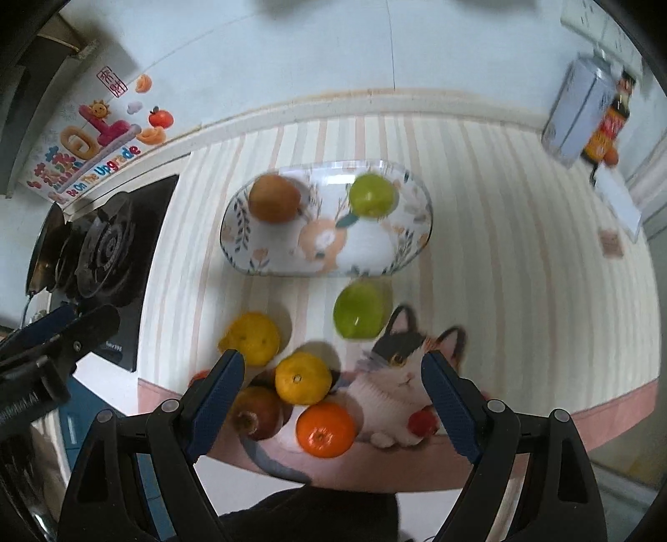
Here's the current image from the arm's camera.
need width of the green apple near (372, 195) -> 5.3cm
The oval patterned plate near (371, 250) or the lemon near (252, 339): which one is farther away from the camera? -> the oval patterned plate
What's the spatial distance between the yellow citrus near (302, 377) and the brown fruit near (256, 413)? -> 6.5cm
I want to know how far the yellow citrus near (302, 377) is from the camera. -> 24.1cm
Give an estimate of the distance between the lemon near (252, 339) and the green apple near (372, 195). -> 20.2cm
